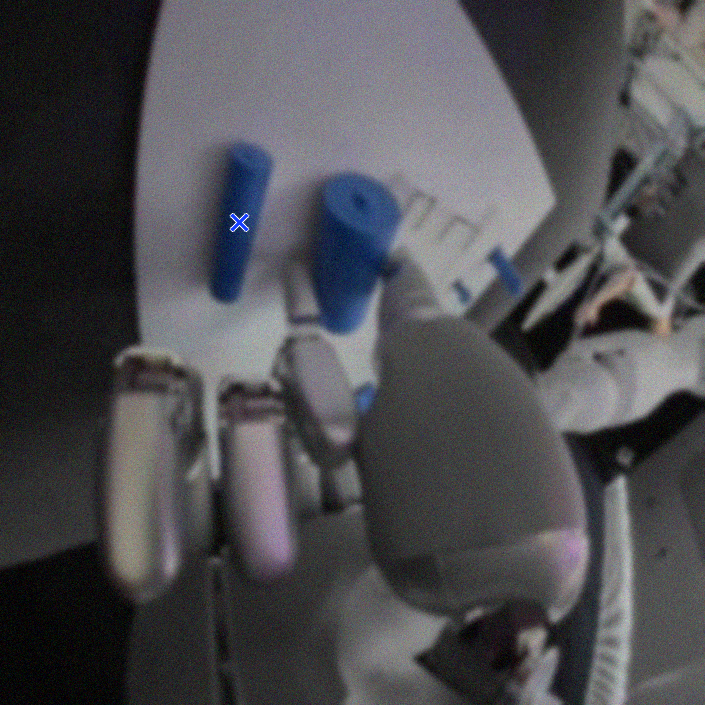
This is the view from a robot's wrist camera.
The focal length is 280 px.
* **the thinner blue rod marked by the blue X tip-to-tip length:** 48 mm.
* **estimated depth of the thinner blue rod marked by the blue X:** 82 mm.
